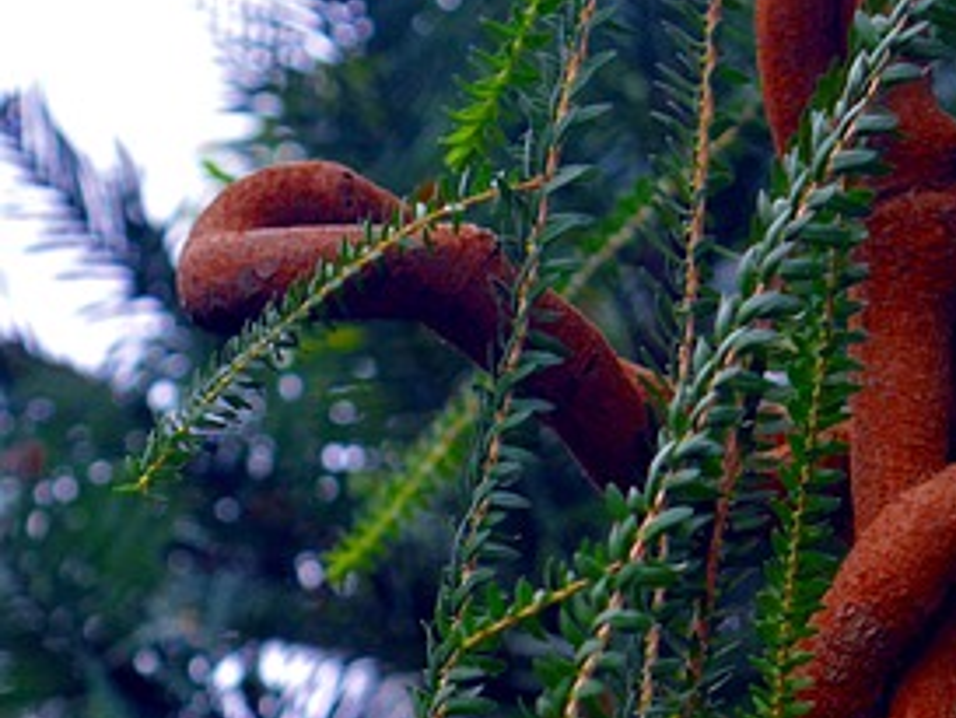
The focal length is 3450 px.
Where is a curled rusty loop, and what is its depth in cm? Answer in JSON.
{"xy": [411, 288], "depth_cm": 83.0}
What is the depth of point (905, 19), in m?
0.80
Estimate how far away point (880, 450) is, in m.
0.86
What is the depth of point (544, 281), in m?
0.83
